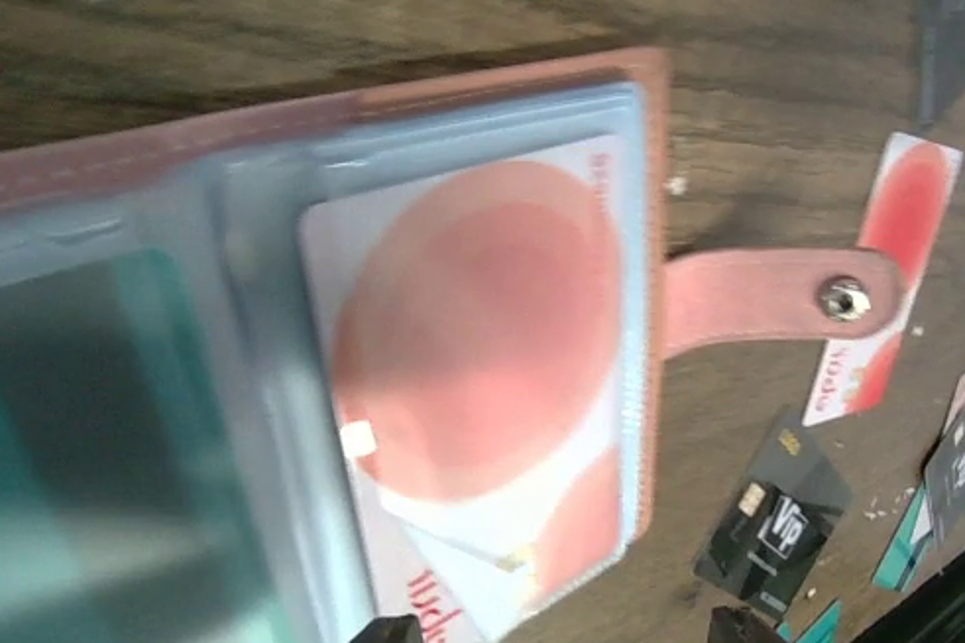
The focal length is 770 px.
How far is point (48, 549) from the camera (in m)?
0.081
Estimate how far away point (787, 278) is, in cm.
16.1
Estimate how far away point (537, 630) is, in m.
0.171
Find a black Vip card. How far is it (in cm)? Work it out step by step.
Location: (765, 543)
Endpoints: (736, 595), (819, 450)
Apparent size = sqrt((819 - 736)**2 + (595 - 450)**2) = 167 px
Real size ~ 5.3 cm
Distance from the camera = focal length * real size / apparent size = 770 * 5.3 / 167 = 24.4 cm
